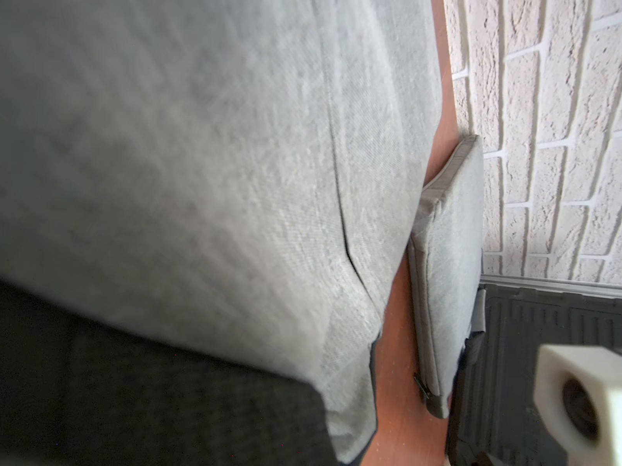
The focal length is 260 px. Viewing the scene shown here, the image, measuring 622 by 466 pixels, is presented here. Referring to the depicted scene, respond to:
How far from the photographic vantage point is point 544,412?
0.358 feet

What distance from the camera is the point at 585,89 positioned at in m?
0.411

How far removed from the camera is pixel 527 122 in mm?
469

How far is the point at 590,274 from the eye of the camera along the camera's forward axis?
61.9 cm

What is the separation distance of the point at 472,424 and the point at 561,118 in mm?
517

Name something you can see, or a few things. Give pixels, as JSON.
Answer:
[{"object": "laptop bag", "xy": [165, 160]}]

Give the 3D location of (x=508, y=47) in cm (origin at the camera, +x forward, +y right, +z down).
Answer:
(41.4, 29.1, -25.7)

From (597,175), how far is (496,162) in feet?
0.471

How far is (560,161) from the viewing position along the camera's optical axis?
490 mm

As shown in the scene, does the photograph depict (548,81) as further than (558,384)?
Yes

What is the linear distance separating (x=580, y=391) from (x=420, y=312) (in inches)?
7.77

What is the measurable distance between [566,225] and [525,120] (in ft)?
0.805

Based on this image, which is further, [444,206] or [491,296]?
[491,296]

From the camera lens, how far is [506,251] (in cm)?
67.5

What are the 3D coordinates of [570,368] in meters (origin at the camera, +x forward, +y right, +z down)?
(0.097, 0.090, 0.044)

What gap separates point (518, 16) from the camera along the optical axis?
387 mm

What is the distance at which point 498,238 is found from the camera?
2.157 feet
